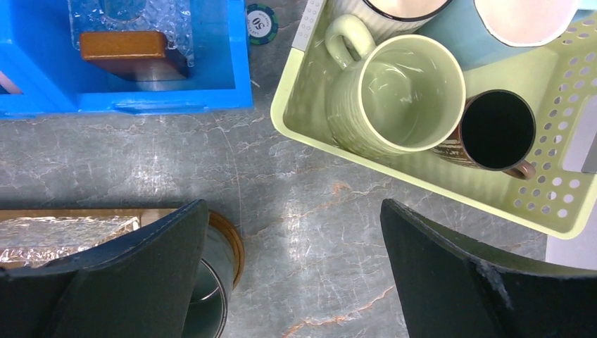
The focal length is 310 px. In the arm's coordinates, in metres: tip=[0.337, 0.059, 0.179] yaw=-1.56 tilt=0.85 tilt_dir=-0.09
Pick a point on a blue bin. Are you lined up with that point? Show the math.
Blue bin: at (65, 86)
Going straight down, the gripper lands at: (276, 178)
Error right in the picture ≈ -0.162 m
Error up in the picture ≈ 0.076 m
Picture right, in the arm's axes = (cos(yaw), sin(yaw)) = (cos(-1.56), sin(-1.56)) = (0.011, -1.000)
Picture up, in the arm's axes = (-sin(yaw), cos(yaw)) = (1.000, 0.011)
Move = error right × picture right + error up × picture up = -0.162 × (0.011, -1.000) + 0.076 × (1.000, 0.011) = (0.074, 0.163) m
New position = tip + move = (0.337, 0.059) + (0.074, 0.163) = (0.411, 0.222) m
Distance to move = √(0.074² + 0.163²) = 0.179 m
Lined up (within 0.02 m)? 0.179 ≥ 0.02, so no
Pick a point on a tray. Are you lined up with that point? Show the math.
Tray: at (550, 74)
Going straight down, the gripper lands at: (276, 178)
Error right in the picture ≈ 0.306 m
Error up in the picture ≈ 0.116 m
Picture right, in the arm's axes = (cos(yaw), sin(yaw)) = (cos(-1.56), sin(-1.56)) = (0.011, -1.000)
Picture up, in the arm's axes = (-sin(yaw), cos(yaw)) = (1.000, 0.011)
Move = error right × picture right + error up × picture up = 0.306 × (0.011, -1.000) + 0.116 × (1.000, 0.011) = (0.119, -0.305) m
New position = tip + move = (0.337, 0.059) + (0.119, -0.305) = (0.456, -0.246) m
Distance to move = √(0.119² + (-0.305)²) = 0.327 m
Lined up (within 0.02 m)? 0.327 ≥ 0.02, so no
